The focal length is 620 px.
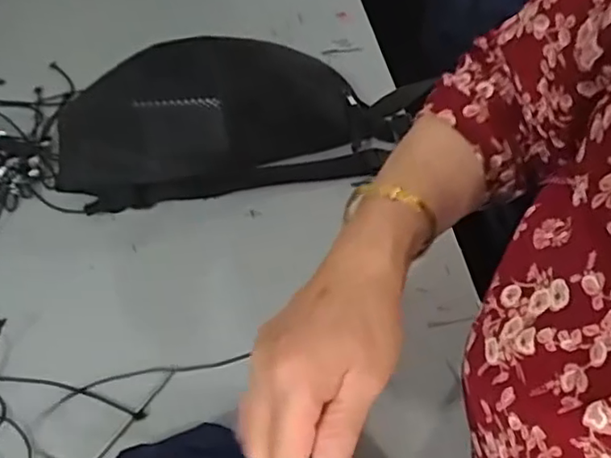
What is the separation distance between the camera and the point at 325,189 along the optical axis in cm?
56.9

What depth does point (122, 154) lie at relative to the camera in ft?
1.80

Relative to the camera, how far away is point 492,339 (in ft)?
0.96

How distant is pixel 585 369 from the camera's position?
23.9 cm

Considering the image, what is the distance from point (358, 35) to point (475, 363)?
0.47 m

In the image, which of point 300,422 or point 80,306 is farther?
point 80,306

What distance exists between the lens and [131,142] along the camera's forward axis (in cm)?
54.3

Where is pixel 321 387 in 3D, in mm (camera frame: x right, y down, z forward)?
(7, 72, 283)

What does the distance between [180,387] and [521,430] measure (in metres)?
0.27

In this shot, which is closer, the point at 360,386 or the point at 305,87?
the point at 360,386

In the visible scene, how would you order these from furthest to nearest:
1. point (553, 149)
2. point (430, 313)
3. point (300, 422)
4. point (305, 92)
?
point (305, 92) → point (430, 313) → point (553, 149) → point (300, 422)

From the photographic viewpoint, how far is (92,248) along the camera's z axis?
53.5 centimetres

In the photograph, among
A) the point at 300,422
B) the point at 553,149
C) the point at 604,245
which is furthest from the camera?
the point at 553,149

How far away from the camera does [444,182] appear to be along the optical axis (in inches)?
13.75

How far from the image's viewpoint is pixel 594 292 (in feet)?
0.77

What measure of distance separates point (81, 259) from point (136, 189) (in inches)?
3.10

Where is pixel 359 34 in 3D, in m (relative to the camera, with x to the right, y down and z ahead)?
(0.061, -0.217, 0.692)

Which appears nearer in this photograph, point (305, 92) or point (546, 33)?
point (546, 33)

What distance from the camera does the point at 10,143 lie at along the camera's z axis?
0.58m

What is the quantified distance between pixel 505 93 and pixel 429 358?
222 millimetres

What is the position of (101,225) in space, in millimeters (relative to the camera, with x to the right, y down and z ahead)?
(-180, -3, 548)

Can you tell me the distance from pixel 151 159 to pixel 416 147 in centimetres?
27.6

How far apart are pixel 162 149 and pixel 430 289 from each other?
0.857 feet
